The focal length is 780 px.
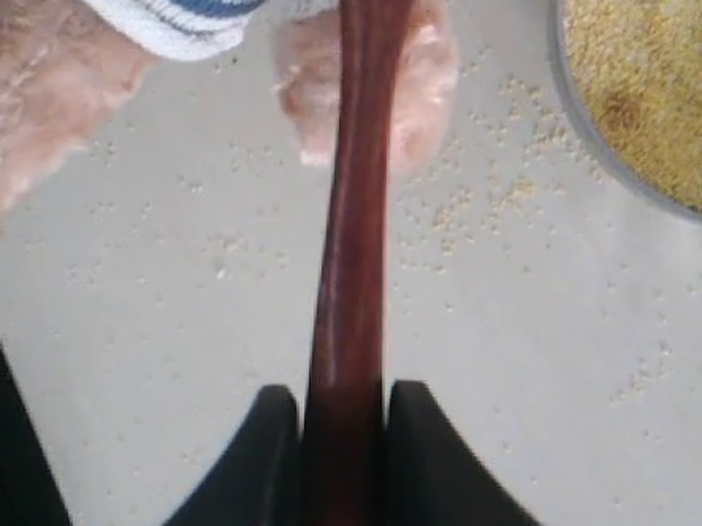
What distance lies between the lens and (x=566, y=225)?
0.306m

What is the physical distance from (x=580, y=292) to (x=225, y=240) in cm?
14.3

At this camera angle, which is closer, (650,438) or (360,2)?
(360,2)

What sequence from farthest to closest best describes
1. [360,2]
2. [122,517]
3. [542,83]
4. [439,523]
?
[122,517]
[542,83]
[360,2]
[439,523]

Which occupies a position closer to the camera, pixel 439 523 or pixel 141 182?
pixel 439 523

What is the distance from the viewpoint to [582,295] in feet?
1.011

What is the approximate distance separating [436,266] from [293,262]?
0.058m

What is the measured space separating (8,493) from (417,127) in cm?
25.1

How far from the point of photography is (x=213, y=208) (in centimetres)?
31.8

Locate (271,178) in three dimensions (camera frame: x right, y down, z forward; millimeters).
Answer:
(-32, -34, 315)

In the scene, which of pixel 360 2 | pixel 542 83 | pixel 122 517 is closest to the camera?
pixel 360 2

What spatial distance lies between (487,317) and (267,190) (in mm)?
102

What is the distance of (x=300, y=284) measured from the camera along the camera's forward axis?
12.52 inches

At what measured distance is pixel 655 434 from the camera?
310 mm

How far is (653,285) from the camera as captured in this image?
30.5 cm

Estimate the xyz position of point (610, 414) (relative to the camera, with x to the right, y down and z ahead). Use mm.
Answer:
(102, 59, 311)

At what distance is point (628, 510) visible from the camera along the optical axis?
31.4 centimetres

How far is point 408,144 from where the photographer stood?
0.194 meters

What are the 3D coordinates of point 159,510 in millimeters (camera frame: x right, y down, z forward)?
(-80, 103, 331)

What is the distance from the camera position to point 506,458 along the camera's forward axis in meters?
0.316

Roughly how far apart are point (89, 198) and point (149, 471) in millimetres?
116

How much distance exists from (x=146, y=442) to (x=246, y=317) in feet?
0.223

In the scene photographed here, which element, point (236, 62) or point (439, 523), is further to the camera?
point (236, 62)
